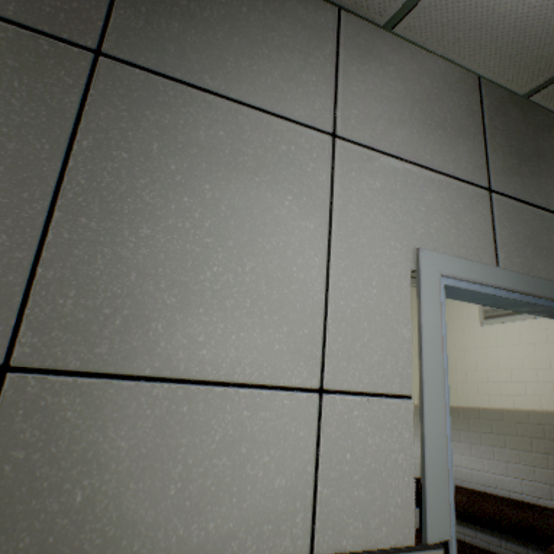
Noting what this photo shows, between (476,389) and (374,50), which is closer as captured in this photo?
(374,50)

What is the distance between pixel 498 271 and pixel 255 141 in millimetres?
1254

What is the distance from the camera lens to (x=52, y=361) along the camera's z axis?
1.33 meters

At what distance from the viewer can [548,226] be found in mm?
2349

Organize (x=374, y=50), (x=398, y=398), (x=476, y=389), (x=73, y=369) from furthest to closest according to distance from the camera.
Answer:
(x=476, y=389)
(x=374, y=50)
(x=398, y=398)
(x=73, y=369)

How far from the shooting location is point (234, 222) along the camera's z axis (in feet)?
5.29

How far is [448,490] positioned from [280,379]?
755mm

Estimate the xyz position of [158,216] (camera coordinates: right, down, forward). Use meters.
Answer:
(-0.37, -0.20, 1.51)

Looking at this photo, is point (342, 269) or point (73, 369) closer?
point (73, 369)

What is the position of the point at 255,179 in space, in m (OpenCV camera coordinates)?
(-0.07, -0.37, 1.68)

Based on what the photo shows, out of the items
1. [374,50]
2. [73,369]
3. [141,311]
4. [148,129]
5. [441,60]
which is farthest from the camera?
[441,60]

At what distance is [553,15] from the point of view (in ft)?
6.20

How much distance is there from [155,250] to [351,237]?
0.74 metres

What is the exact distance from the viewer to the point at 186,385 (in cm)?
146

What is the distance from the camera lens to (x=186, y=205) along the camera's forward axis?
5.10 feet

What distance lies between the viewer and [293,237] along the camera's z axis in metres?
1.70

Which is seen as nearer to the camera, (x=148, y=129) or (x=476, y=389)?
(x=148, y=129)

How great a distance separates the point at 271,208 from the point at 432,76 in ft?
4.08

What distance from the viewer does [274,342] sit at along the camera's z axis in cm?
159

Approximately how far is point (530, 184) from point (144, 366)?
2120 mm

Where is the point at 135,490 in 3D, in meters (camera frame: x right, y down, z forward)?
(-0.36, 0.55, 1.36)

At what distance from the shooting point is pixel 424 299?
1853 mm

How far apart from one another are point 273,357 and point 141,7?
1.32 metres
